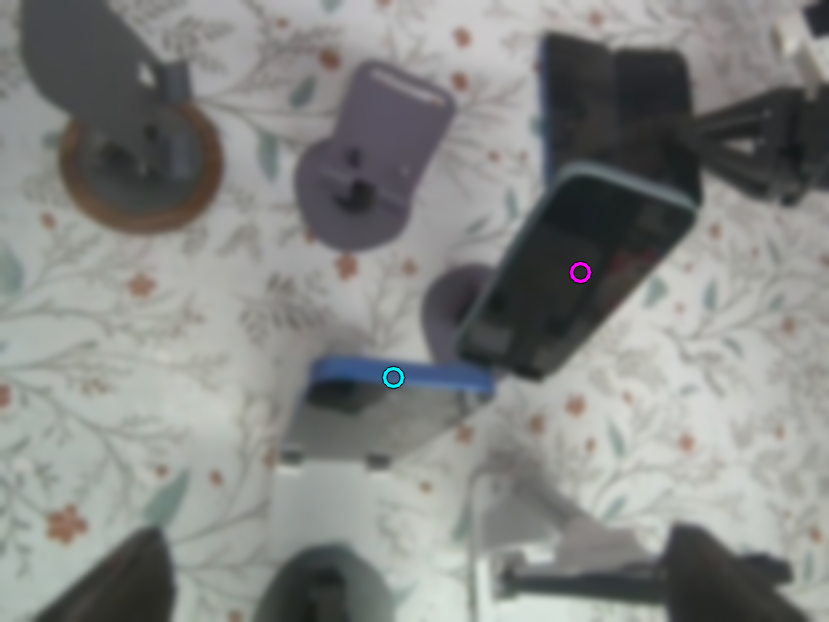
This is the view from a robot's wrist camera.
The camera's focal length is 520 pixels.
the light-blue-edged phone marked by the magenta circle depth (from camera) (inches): 10.6
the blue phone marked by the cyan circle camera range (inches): 7.2
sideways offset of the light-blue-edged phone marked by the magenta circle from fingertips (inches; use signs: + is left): -3.2
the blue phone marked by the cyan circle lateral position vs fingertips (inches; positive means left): +0.4
